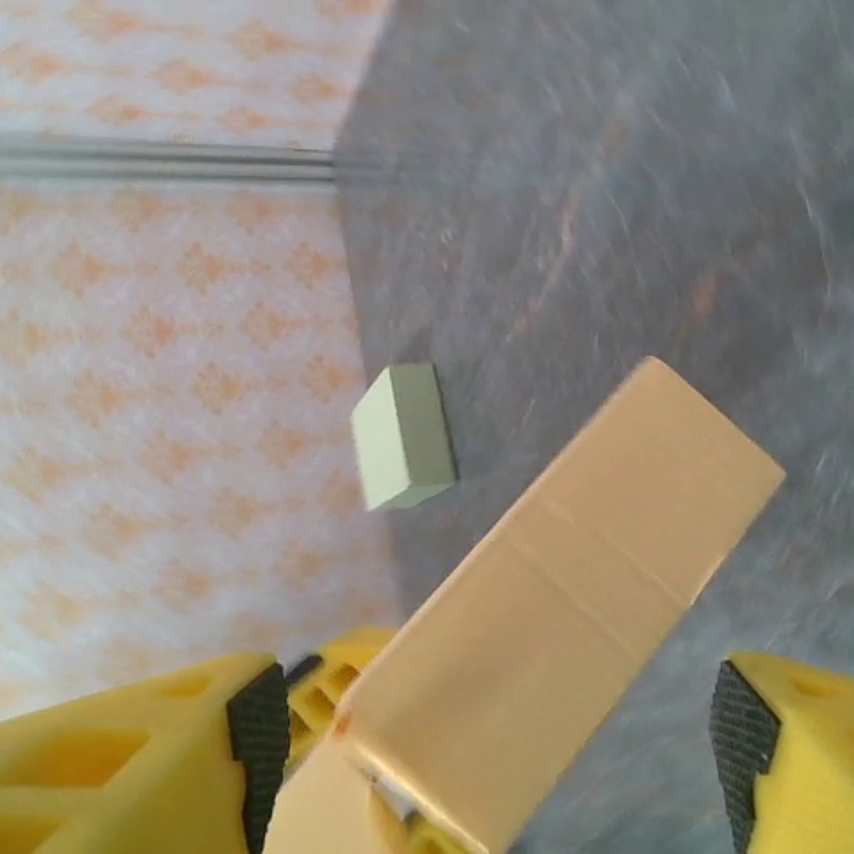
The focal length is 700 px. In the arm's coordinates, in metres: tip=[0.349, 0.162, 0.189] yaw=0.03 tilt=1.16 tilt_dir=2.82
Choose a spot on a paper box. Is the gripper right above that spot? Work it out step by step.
Paper box: pixel (570, 596)
Where the gripper would land: right of the picture
Gap right in the picture ≈ -0.036 m
Gap up in the picture ≈ -0.006 m
Picture right, in the arm's axes = (cos(yaw), sin(yaw)) = (cos(0.03), sin(0.03)) = (1.000, 0.030)
Picture up, in the arm's axes = (-sin(yaw), cos(yaw)) = (-0.030, 1.000)
Move = gap right · picture right + gap up · picture up = -0.036 · (1.000, 0.030) + (-0.006) · (-0.030, 1.000) = (-0.036, -0.007) m
New position = tip + move = (0.349, 0.162) + (-0.036, -0.007) = (0.313, 0.155) m
Length of the move = √((-0.036)² + (-0.007)²) = 0.037 m
Lined up (within 0.02 m)? 0.037 ≥ 0.02, so no
